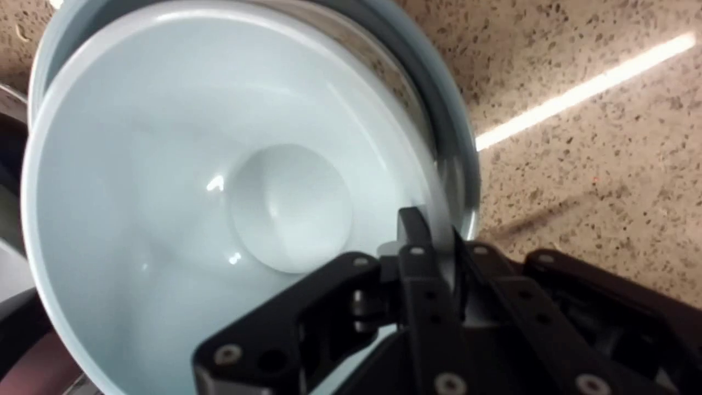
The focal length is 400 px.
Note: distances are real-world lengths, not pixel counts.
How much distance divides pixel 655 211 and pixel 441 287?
229 millimetres

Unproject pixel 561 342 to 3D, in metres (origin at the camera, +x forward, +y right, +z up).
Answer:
(0.080, 0.041, -0.029)

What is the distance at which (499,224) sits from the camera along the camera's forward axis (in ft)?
0.907

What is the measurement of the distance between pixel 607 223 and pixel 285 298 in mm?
243

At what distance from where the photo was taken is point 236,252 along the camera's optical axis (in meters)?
0.236

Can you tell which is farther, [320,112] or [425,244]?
[320,112]

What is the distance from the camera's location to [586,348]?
0.255 feet

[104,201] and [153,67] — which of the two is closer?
[153,67]

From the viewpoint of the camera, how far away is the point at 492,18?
23.0 centimetres

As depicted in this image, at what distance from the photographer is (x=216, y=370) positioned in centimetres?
8.0

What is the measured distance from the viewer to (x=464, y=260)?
0.408 feet

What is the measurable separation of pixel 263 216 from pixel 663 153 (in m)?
0.241

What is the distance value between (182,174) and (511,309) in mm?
181

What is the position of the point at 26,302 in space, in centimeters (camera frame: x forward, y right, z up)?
(22.1, -18.0, -5.7)

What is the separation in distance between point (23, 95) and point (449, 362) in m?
0.359

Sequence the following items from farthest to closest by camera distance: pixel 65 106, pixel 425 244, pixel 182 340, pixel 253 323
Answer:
pixel 182 340 > pixel 65 106 > pixel 425 244 > pixel 253 323

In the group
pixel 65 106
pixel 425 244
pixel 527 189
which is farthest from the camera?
pixel 527 189

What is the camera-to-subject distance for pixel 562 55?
231mm

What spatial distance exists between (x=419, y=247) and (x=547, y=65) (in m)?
0.167

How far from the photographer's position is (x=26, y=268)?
241 millimetres

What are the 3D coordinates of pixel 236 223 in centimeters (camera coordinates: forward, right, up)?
(23.5, -6.9, -1.5)

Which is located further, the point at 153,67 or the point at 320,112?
the point at 320,112

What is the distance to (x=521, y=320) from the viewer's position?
8.9cm
